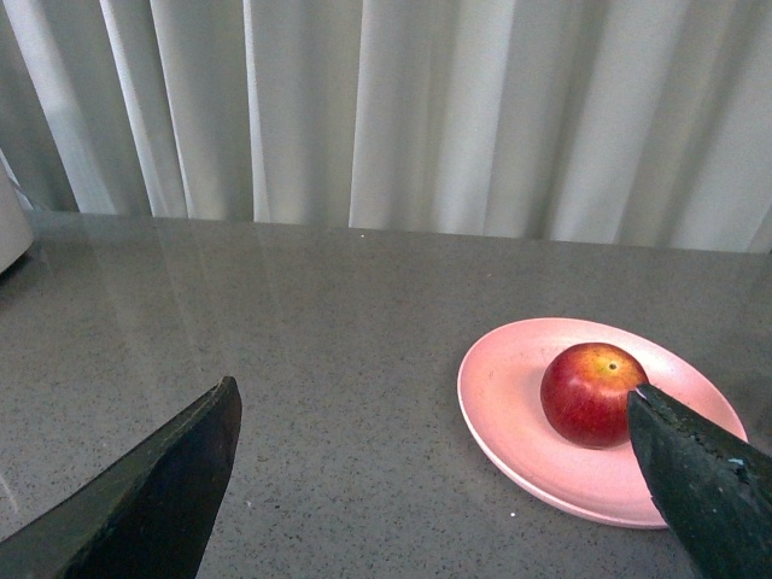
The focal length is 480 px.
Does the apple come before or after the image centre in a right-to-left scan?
before

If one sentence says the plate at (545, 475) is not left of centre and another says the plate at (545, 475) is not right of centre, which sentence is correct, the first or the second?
the first

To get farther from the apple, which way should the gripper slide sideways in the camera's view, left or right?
left

